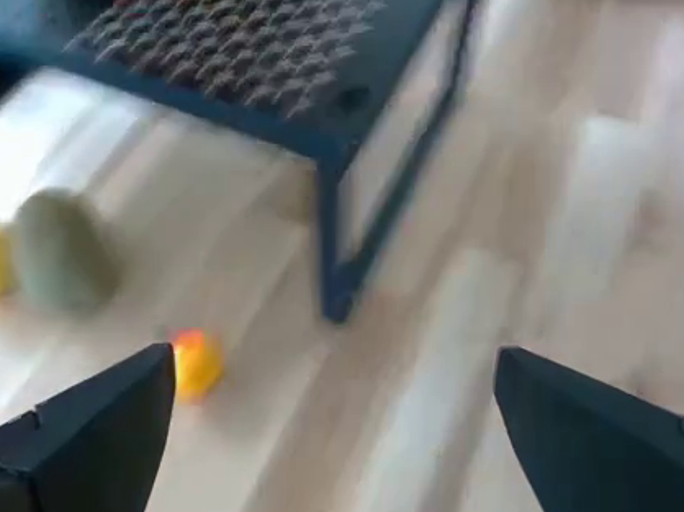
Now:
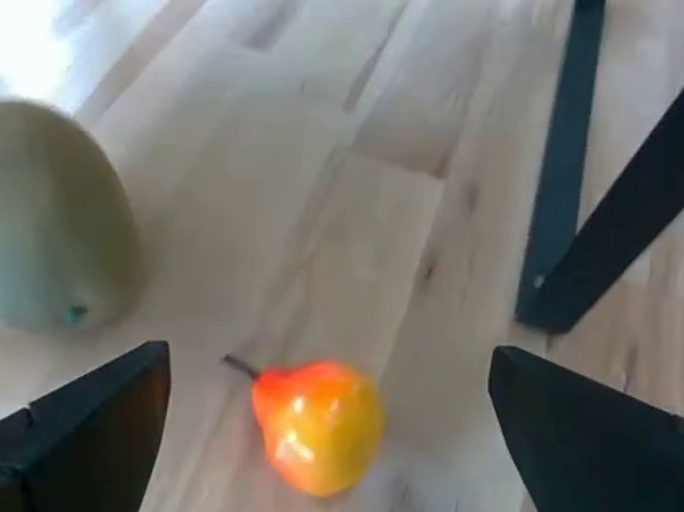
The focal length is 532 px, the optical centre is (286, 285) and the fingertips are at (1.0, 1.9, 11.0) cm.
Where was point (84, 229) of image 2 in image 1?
[81, 264]
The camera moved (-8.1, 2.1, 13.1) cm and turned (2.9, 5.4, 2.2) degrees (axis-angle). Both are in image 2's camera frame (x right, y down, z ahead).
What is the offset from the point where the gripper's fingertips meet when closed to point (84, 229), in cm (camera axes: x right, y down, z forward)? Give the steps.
In image 1: (81, 264)
Lens distortion: small
Corrected for the turn = (81, 264) rotated by (-2.9, -5.4, -2.2) degrees = (21, 300)
Shift in y = 300 - 229 = 71 px
Pixels from centre = 300 - 285 = 15 px
Depth = (focal length · move down - pixels from centre · move ahead) / shift = (532 · 2.1 - 15 · 13.1) / 71 = (1117.2 - 196.5) / 71 = 920.7 / 71 = 13.0 cm
Right of the camera = (x - centre x) · depth / focal length = (84 - 286) · 13.0 / 532 = -4.9 cm
Down from the camera = (y - centre y) · depth / focal length = (229 - 285) · 13.0 / 532 = -1.4 cm
Offset = (right, down, depth) - fingertips = (-4.9, -1.4, 13.0) - (1.0, 1.9, 11.0) = (-5.9, -3.3, 2.0) cm
Between the fingers? no
